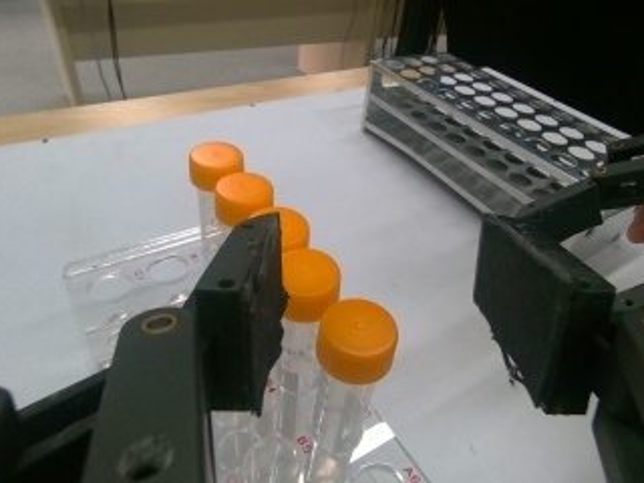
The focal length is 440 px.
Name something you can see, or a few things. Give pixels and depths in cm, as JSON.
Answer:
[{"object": "metal rack", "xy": [484, 111], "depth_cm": 34.7}]

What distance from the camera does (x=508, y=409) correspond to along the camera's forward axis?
23.1 centimetres

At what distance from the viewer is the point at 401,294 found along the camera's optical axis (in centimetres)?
28.7

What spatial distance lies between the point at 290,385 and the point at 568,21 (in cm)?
132.2

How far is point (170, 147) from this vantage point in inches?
15.61

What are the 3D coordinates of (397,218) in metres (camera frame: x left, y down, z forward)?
(-0.061, -0.019, 0.350)

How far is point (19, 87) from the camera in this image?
1.985m

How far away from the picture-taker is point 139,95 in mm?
1965

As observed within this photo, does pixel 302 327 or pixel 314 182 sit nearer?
pixel 302 327

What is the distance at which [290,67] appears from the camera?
2.418 m

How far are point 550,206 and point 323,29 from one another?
1.709 meters

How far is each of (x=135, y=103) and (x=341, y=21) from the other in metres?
1.434

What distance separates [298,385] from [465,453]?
0.380 feet

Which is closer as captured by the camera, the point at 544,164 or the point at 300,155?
the point at 544,164

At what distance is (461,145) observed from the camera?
36.1cm

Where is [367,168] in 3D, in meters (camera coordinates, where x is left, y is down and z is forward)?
(-0.042, -0.068, 0.402)

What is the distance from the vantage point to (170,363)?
62 mm

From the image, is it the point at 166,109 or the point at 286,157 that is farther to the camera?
the point at 166,109
